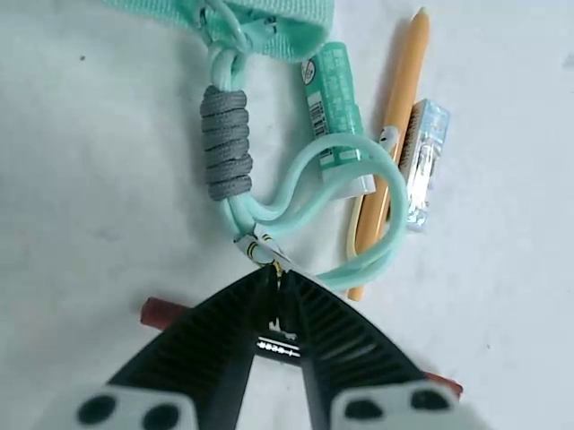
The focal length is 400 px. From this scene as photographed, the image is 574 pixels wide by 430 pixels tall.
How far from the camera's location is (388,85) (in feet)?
0.622

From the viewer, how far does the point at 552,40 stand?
0.259 meters

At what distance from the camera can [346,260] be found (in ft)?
0.549

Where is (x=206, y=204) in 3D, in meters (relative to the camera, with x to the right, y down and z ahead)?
(-0.032, -0.004, 0.143)

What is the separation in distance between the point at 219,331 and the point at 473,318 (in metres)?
0.149

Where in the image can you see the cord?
(227,142)

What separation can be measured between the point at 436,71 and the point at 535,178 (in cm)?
9.0

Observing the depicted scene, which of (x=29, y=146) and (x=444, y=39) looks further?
(x=444, y=39)

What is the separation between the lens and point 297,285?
115mm

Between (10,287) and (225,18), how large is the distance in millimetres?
100

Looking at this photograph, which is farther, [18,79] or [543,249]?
[543,249]

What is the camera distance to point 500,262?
0.214 meters

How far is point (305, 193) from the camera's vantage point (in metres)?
0.160

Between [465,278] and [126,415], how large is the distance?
0.172 meters

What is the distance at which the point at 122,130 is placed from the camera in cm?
13.3

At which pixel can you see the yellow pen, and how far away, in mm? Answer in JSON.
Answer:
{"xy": [401, 108], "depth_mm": 178}

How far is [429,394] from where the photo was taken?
77mm

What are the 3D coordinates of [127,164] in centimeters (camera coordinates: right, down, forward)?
(-5.5, -1.7, 13.3)

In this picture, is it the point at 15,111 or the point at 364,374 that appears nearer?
the point at 364,374
